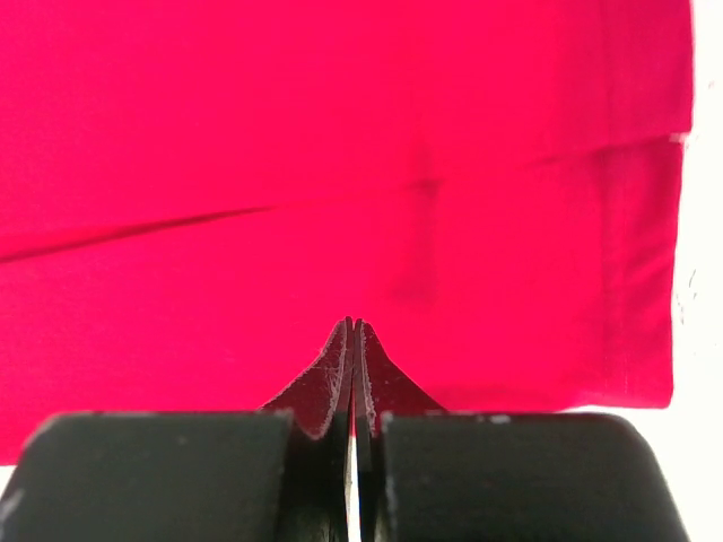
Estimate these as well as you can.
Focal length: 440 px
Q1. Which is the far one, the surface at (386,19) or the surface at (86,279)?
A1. The surface at (86,279).

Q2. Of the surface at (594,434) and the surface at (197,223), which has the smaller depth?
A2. The surface at (594,434).

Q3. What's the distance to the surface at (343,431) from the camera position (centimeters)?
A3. 6.3 centimeters.

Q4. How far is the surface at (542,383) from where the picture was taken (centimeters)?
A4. 16.9 centimeters.

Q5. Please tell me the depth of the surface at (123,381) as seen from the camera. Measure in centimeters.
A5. 19.0 centimeters.

